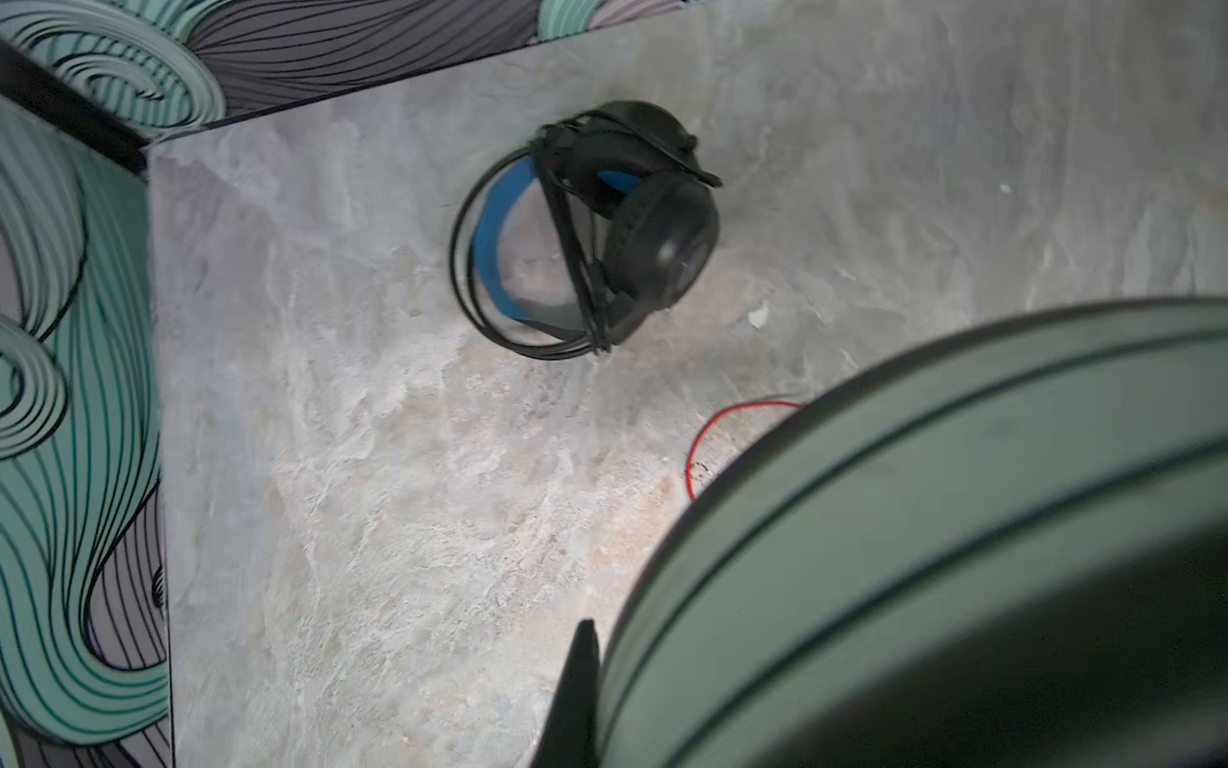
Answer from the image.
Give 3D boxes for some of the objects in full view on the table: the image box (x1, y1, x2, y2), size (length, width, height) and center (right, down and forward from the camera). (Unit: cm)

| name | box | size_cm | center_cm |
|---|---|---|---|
| black headphones | [449, 101, 721, 360] | [21.0, 17.0, 10.1] | [-3.3, -10.8, 35.0] |

